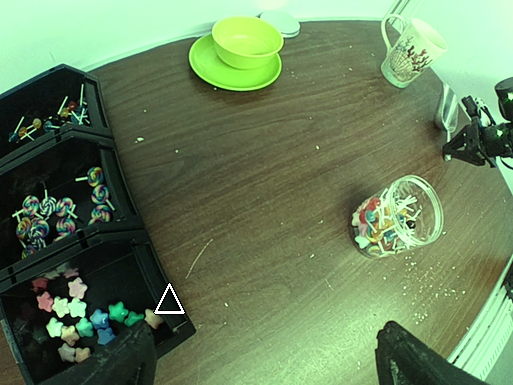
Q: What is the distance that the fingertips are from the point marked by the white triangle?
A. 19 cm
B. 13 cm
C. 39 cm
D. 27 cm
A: A
